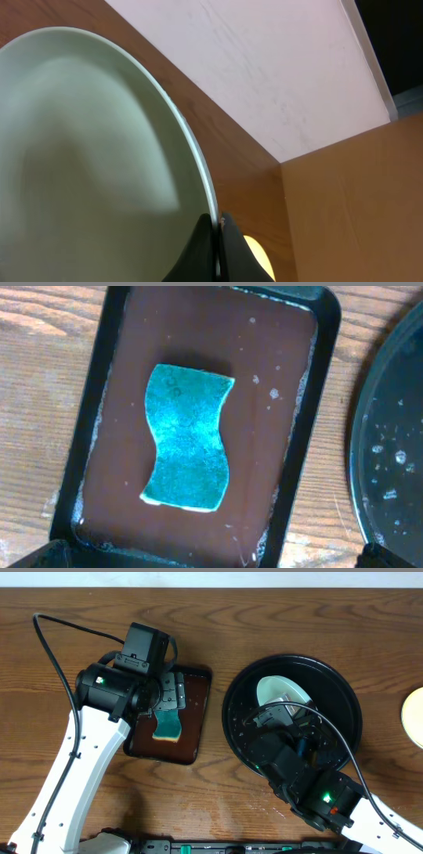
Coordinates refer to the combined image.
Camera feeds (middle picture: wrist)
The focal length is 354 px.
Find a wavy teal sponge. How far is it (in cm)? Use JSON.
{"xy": [185, 436], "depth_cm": 29.3}
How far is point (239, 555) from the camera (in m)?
0.33
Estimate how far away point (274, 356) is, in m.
0.32
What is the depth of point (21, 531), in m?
0.32
